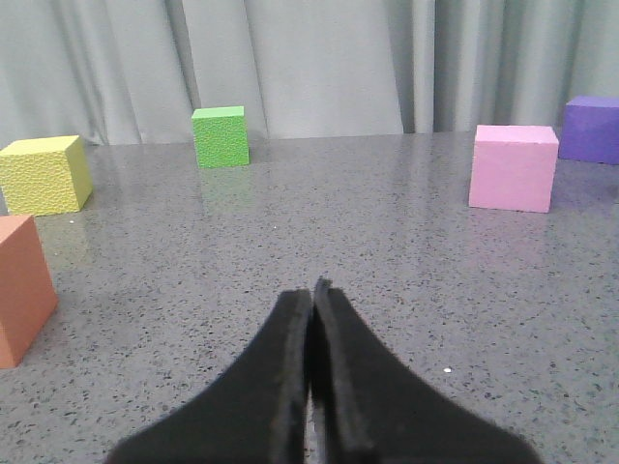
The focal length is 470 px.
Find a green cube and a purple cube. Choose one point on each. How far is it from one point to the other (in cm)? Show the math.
Green cube: at (220, 128), depth: about 55.0 cm
Purple cube: at (590, 135), depth: about 50.9 cm
Offset across the image: about 40.3 cm
Depth offset = 55.0 - 50.9 = 4.1 cm
Total distance = sqrt(offset across the image^2 + depth offset^2) = sqrt(40.3^2 + 4.1^2) = 40.5 cm
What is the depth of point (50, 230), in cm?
41.4
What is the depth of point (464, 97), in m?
0.681
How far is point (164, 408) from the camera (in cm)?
21.6
